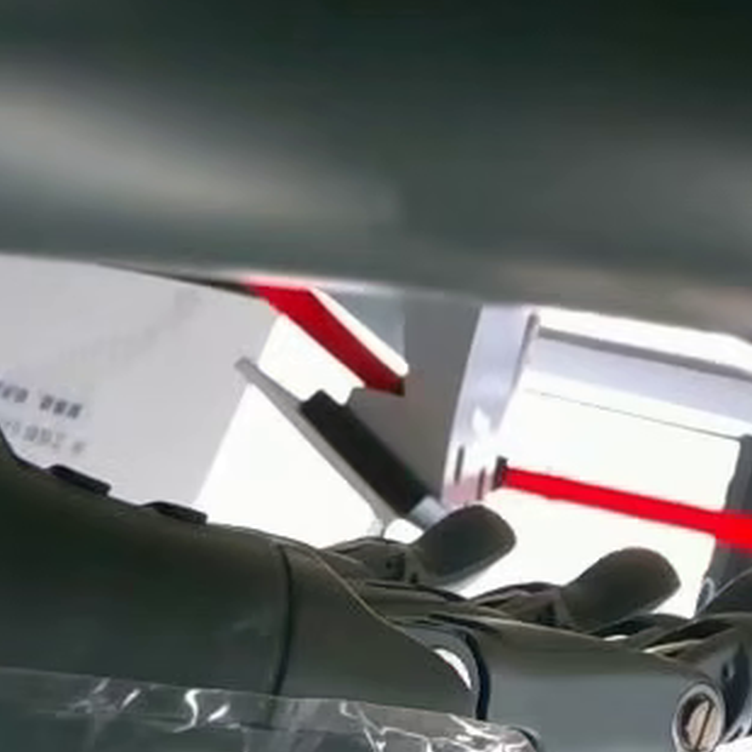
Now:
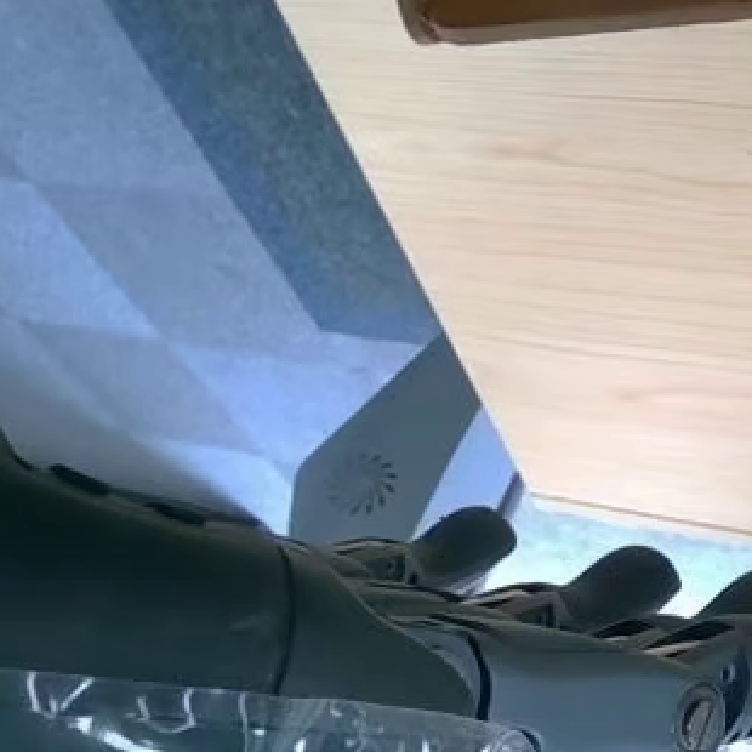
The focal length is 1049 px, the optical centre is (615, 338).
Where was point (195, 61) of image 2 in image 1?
out of view
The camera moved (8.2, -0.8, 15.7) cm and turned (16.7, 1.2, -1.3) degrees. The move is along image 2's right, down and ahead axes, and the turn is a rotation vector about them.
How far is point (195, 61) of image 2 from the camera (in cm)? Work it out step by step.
Match in image 1: out of view, so can't triangulate
Depth ≈ 169.7 cm
